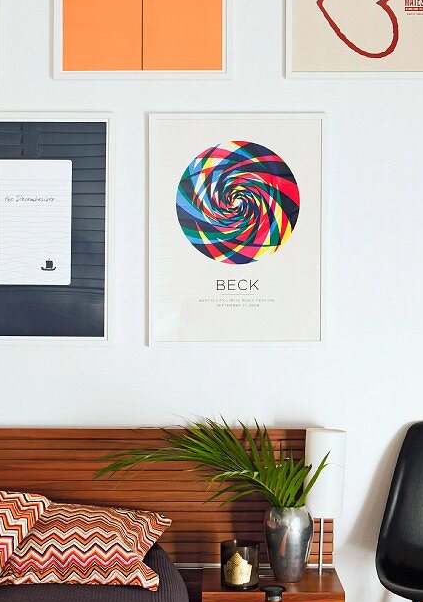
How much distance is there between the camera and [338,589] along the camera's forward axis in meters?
2.36

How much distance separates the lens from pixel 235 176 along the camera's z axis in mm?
2651

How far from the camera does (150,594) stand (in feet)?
7.01

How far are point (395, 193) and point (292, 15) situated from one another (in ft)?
2.19

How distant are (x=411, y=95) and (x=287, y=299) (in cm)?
78

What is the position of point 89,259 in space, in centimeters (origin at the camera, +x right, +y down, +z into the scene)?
(-40, -14, 263)

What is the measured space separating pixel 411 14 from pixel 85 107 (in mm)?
1101

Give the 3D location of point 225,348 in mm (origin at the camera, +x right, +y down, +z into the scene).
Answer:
(44, 155, 2665)

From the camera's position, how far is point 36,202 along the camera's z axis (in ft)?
8.58

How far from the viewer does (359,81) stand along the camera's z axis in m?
2.69

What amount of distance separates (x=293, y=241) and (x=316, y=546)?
980 millimetres

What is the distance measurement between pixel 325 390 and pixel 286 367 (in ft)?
0.49

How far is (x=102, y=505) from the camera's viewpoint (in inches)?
102

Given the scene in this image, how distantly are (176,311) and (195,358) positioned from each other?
0.55ft

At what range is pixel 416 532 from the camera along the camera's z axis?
2615 millimetres

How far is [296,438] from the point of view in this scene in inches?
104

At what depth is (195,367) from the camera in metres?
2.66

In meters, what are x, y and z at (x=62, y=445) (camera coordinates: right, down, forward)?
(-0.48, 0.46, 2.58)
